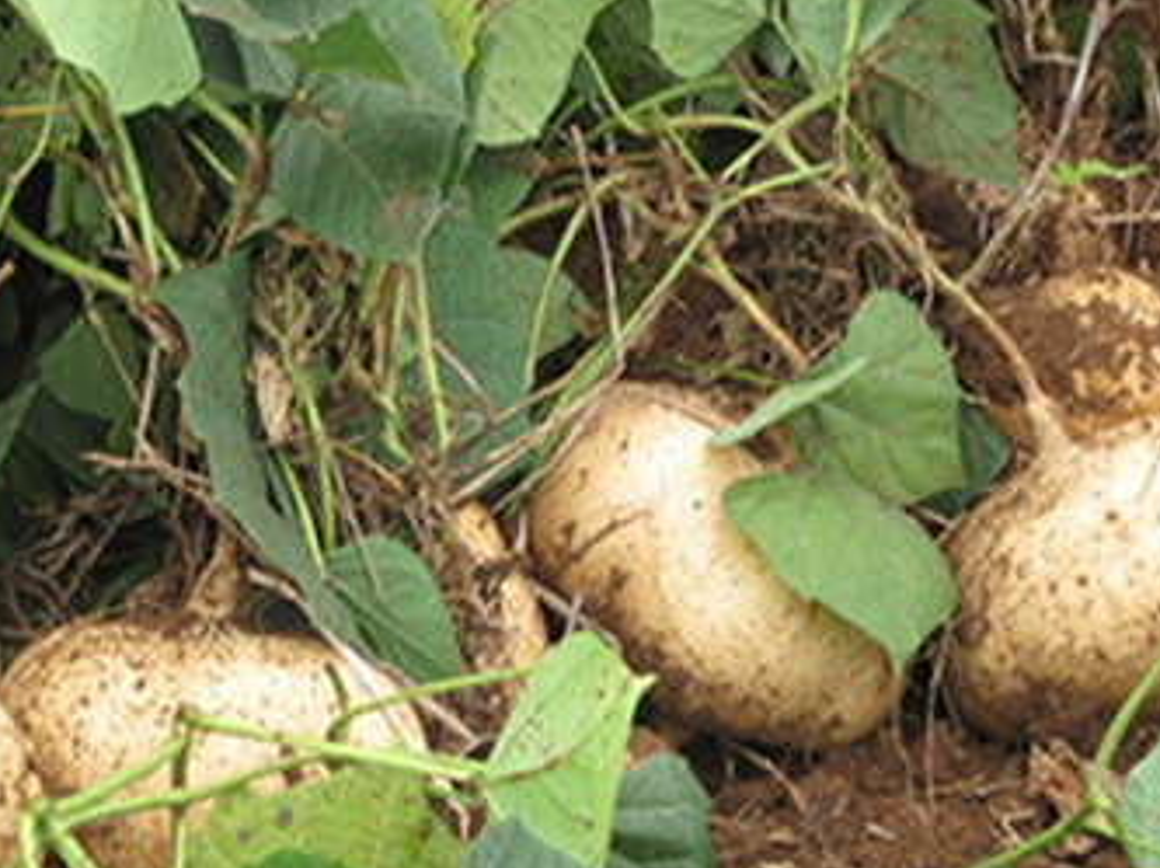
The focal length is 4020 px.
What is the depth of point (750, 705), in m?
1.50
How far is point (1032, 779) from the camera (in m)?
1.51
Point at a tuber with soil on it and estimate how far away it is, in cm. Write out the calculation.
Pixel: (148, 698)
Endpoints: (26, 740), (398, 688)
Size in the image = sqrt((398 - 26)^2 + (740 - 688)^2) = 376 px
Real size: about 12.5 cm
Distance = focal length * real size / size in the image = 4020 * 12.5 / 376 = 133.6 cm
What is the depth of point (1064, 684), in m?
1.51
